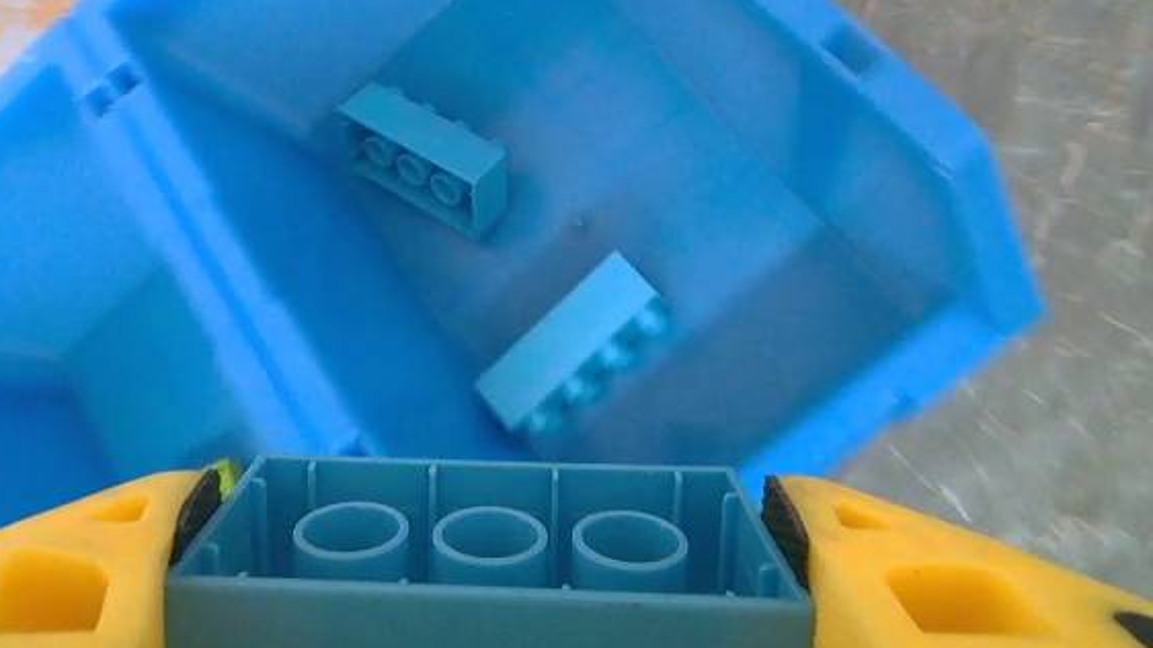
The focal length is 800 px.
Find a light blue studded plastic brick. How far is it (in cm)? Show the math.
Pixel: (407, 148)
Edge pixels: (339, 110), (506, 202)
Apparent span = √((506 − 339)² + (202 − 110)²) = 191 px
Actual span ≈ 7.1 cm
Depth = focal length × actual span ÷ apparent span = 800 × 7.1 ÷ 191 = 29.7 cm
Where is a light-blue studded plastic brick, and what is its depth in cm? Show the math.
Pixel: (403, 610)
Edge pixels: (167, 587), (799, 587)
Apparent span = 799 − 167 = 632 px
Actual span ≈ 5.3 cm
Depth = focal length × actual span ÷ apparent span = 800 × 5.3 ÷ 632 = 6.7 cm
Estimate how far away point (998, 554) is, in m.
0.07
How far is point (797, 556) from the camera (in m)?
0.07
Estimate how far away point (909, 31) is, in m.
0.28
